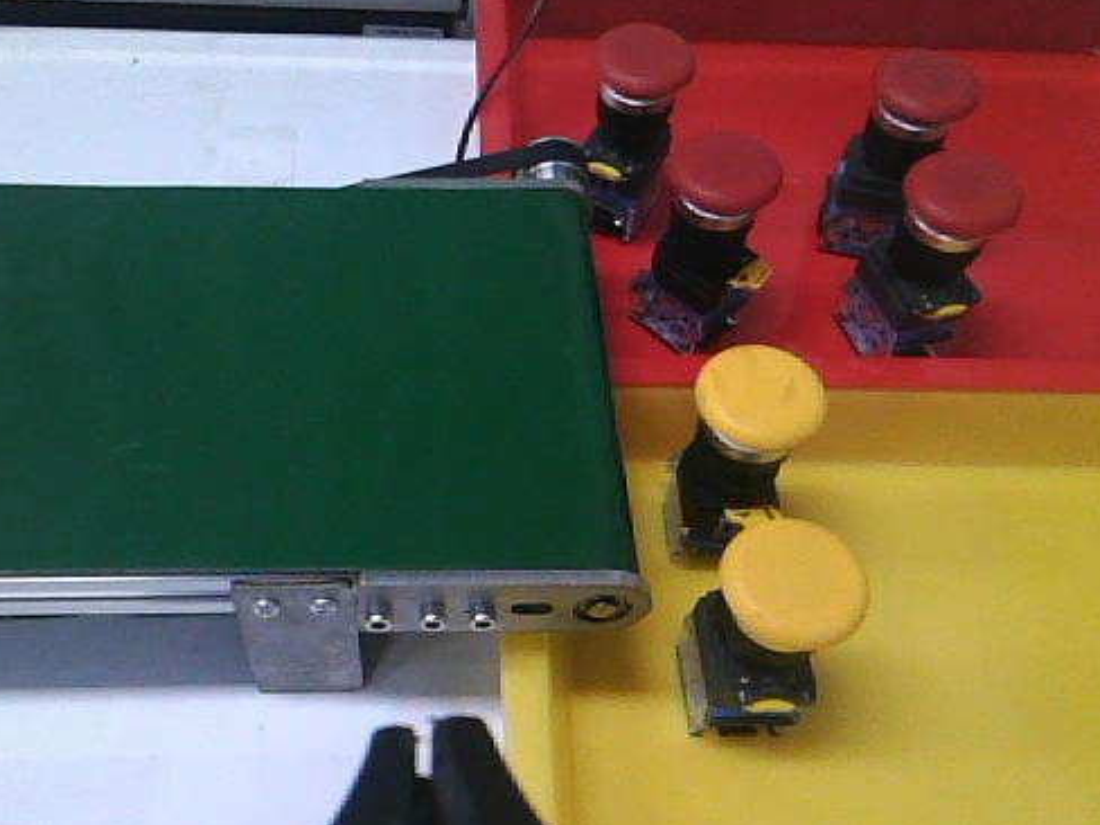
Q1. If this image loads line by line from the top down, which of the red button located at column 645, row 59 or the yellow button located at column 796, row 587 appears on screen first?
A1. the red button

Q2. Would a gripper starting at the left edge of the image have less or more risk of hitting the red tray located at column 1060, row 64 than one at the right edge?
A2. less

